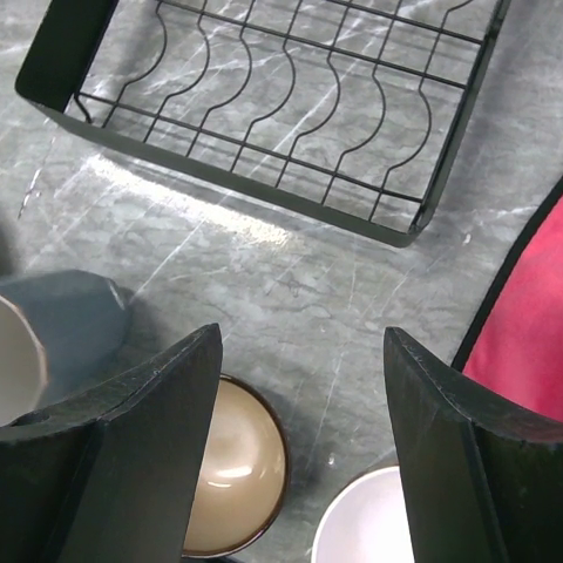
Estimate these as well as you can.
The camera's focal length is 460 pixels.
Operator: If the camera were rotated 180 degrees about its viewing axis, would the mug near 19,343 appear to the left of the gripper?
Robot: No
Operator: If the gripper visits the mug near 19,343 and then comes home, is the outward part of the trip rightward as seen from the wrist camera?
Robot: No
